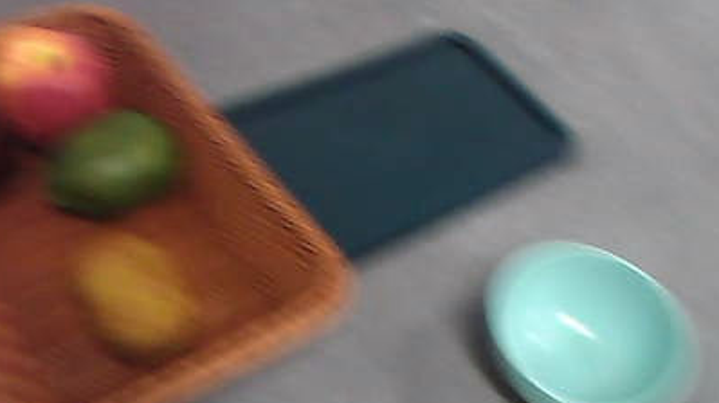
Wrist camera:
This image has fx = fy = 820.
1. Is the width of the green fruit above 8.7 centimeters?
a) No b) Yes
a
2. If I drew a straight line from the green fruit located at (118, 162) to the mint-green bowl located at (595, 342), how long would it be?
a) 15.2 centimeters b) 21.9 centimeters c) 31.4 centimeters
c
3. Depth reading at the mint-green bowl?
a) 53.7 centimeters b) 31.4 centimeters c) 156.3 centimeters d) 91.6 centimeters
a
